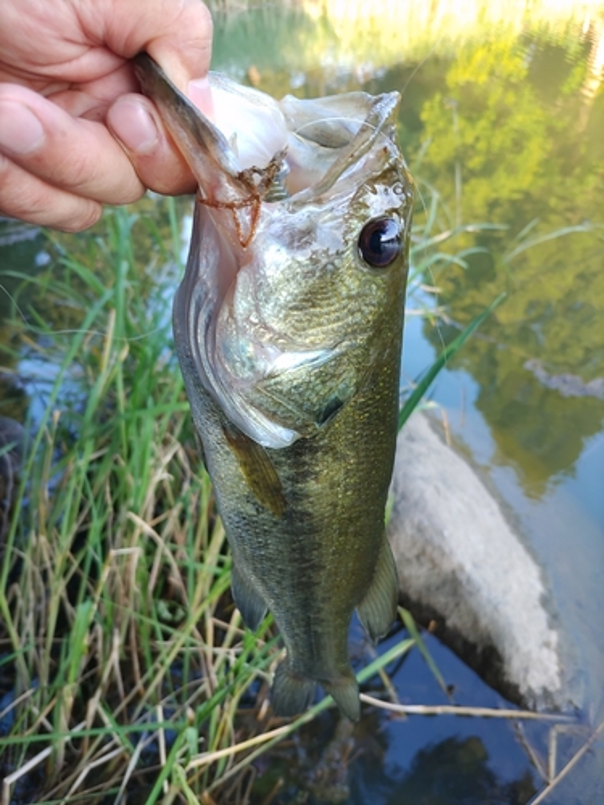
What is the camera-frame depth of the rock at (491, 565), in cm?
47.0
